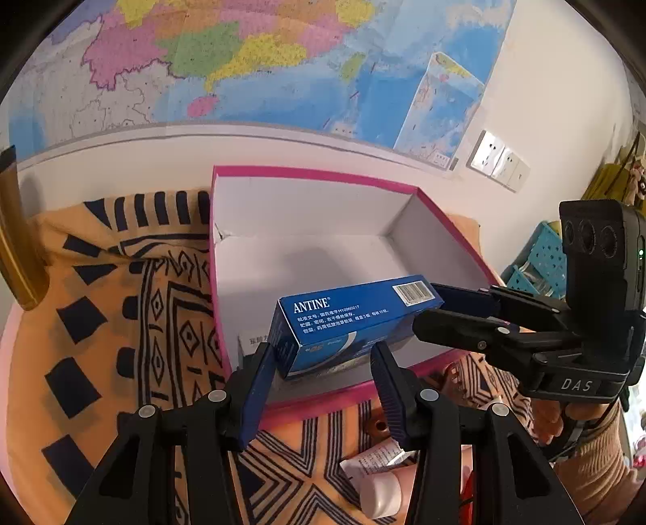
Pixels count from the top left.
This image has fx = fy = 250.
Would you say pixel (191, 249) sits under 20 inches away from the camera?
Yes

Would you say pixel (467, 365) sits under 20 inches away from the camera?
Yes

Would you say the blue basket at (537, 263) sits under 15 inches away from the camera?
No

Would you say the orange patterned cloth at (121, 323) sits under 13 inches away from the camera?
Yes

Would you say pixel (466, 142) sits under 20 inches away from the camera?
Yes

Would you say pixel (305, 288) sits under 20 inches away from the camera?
Yes

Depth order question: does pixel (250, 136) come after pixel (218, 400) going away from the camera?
Yes

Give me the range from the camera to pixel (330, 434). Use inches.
Around 7.2 inches

